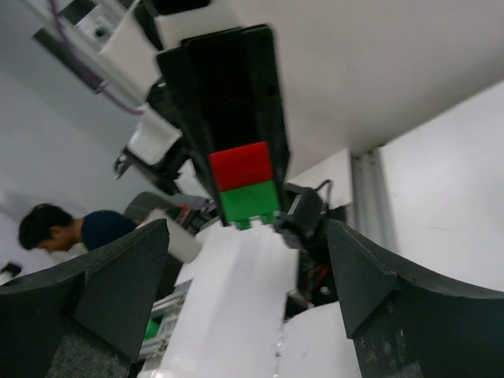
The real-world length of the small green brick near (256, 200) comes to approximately 1.3 inches.
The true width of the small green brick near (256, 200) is 0.7 inches.
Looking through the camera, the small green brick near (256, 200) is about 7.3 inches away.
